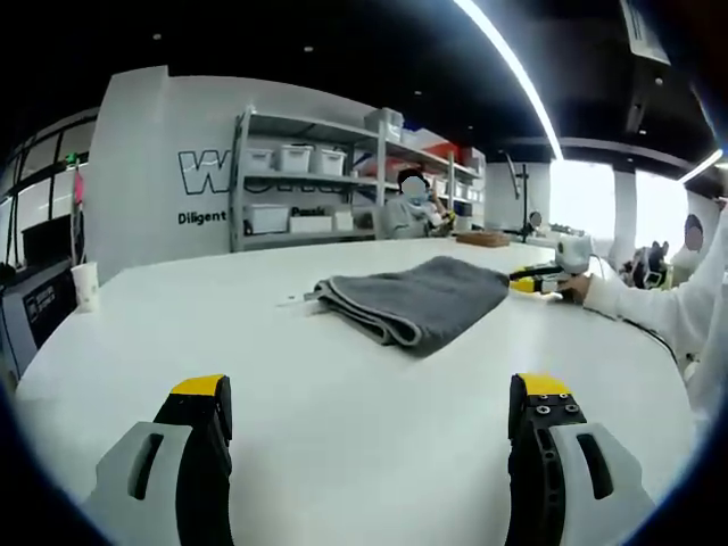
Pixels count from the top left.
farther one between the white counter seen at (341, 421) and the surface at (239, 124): surface at (239, 124)
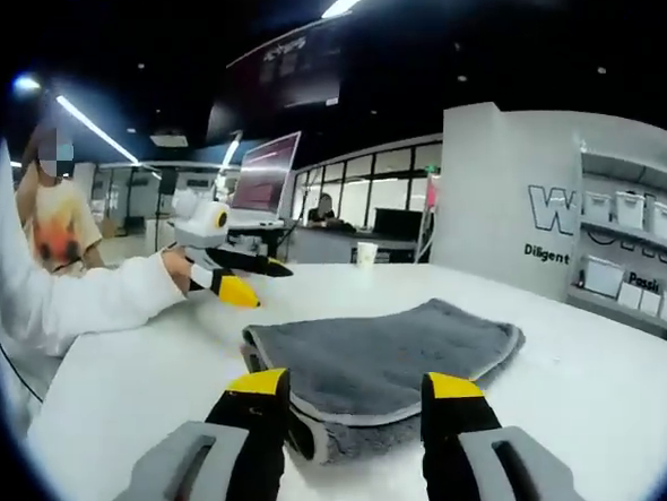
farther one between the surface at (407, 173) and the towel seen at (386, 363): surface at (407, 173)
